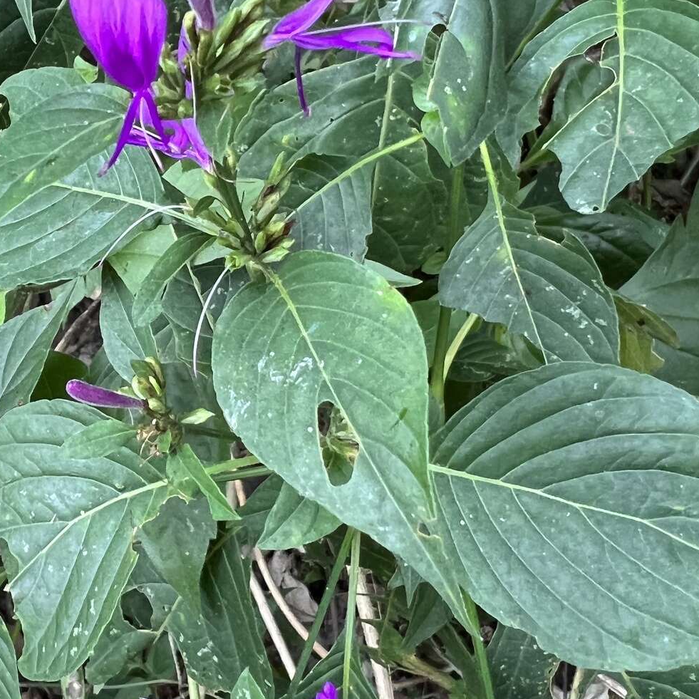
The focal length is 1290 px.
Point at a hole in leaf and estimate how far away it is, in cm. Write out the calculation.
Pixel: (336, 444)
Edge pixels: (329, 400), (343, 484)
Apparent span = √((343 - 329)² + (484 - 400)²) = 85 px
Real span ≈ 1.6 cm
Depth = focal length · real span / apparent span = 1290 · 1.6 / 85 = 24.3 cm
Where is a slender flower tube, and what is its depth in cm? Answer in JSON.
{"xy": [132, 50], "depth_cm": 19.2}
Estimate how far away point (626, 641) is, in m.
0.244
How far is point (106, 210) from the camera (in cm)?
26.0
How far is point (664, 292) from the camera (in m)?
0.347
